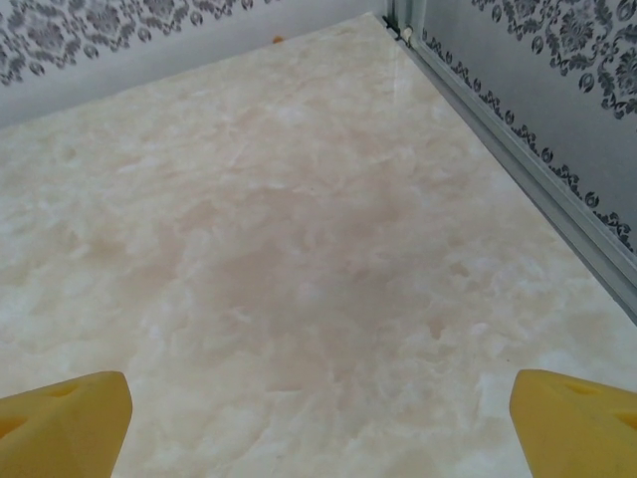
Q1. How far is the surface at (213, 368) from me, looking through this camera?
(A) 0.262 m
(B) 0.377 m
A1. A

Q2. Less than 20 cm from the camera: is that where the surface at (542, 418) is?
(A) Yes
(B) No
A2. A

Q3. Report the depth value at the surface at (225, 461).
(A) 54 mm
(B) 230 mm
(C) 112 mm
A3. B

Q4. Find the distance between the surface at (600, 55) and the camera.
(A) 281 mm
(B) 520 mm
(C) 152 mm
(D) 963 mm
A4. A

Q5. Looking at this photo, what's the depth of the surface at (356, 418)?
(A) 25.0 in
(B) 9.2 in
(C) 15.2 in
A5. B

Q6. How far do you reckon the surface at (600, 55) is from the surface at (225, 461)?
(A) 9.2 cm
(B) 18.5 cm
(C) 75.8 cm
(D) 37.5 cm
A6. D

